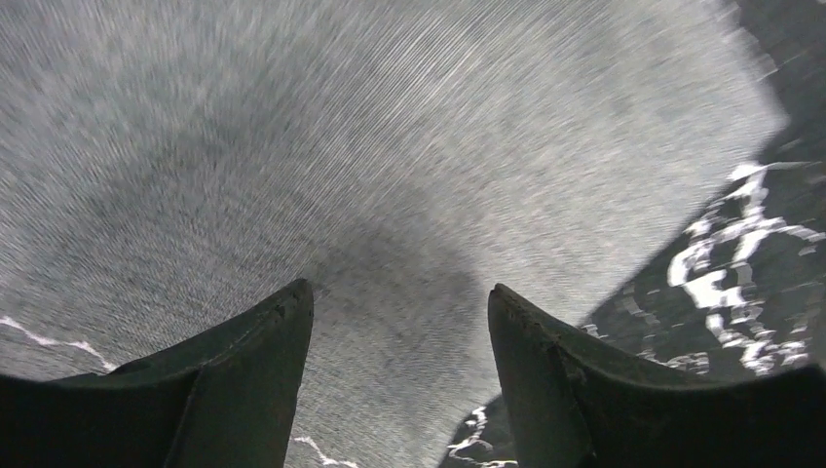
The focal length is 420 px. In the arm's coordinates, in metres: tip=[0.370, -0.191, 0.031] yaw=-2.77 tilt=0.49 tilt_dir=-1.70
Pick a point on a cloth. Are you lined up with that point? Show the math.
Cloth: pixel (408, 151)
Where the gripper would land: (390, 269)
Error right in the picture ≈ 0.006 m
Error up in the picture ≈ 0.046 m
Picture right, in the arm's axes = (cos(yaw), sin(yaw)) = (cos(-2.77), sin(-2.77)) = (-0.932, -0.363)
Picture up, in the arm's axes = (-sin(yaw), cos(yaw)) = (0.363, -0.932)
Move = error right × picture right + error up × picture up = 0.006 × (-0.932, -0.363) + 0.046 × (0.363, -0.932) = (0.011, -0.045) m
Goal = tip + move = (0.370, -0.191) + (0.011, -0.045) = (0.381, -0.236) m
Distance to move = √(0.011² + (-0.045)²) = 0.046 m
Lined up (within 0.02 m)? 0.046 ≥ 0.02, so no
